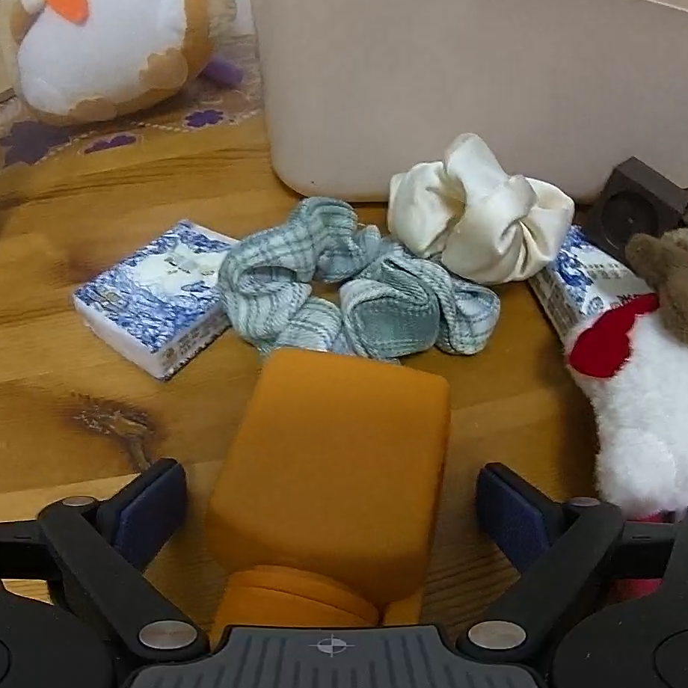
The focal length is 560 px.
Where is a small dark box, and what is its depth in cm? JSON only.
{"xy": [639, 202], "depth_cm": 18.5}
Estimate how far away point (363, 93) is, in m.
0.206
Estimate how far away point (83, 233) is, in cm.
24.9
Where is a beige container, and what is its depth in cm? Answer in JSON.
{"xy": [402, 37], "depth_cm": 18.5}
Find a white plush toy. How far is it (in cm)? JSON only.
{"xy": [672, 415], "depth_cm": 12.8}
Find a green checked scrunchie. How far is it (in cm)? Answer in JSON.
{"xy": [402, 303], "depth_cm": 16.9}
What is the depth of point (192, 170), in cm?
28.4
